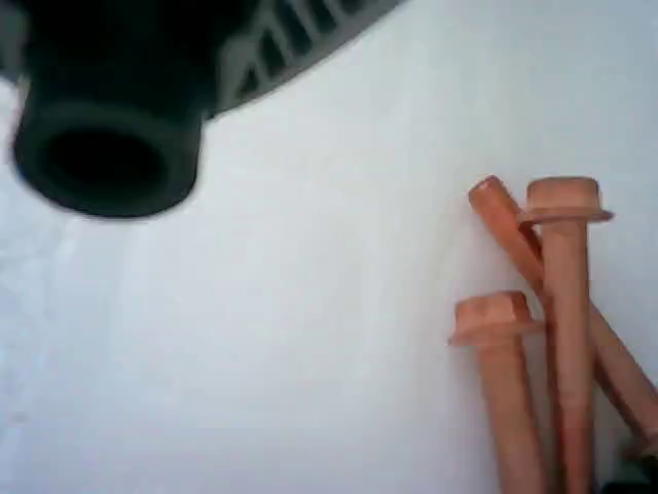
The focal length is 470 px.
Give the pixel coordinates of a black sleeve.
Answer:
(108, 143)

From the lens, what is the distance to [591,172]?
0.701 ft
